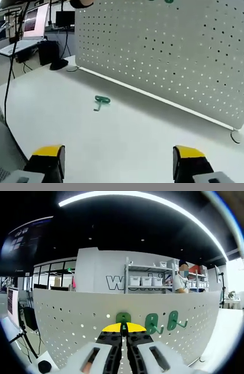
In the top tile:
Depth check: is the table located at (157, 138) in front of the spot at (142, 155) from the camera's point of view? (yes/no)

no

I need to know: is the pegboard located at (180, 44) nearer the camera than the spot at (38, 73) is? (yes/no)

yes

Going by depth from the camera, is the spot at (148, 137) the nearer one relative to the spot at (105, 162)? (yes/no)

no

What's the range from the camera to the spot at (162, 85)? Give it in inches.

14.4 in

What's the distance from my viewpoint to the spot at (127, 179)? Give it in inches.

7.1 in

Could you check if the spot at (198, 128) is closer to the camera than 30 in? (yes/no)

yes

